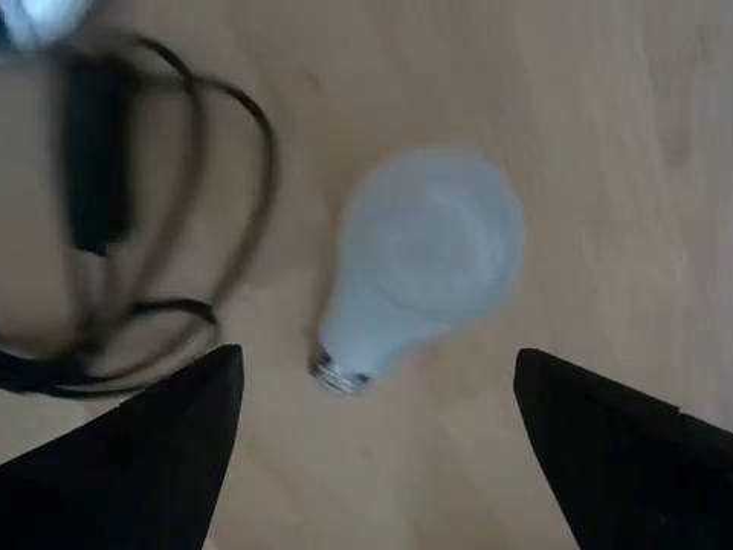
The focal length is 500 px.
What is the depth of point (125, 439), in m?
0.065
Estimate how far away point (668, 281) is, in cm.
21.8
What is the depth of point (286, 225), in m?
0.185
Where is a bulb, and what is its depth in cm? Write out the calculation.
Location: (428, 251)
Edge pixels: (338, 258), (506, 294)
Apparent size = √((506 − 338)² + (294 − 258)²) = 172 px
Physical size ≈ 7.3 cm
Depth = focal length × physical size ÷ apparent size = 500 × 7.3 ÷ 172 = 21.2 cm
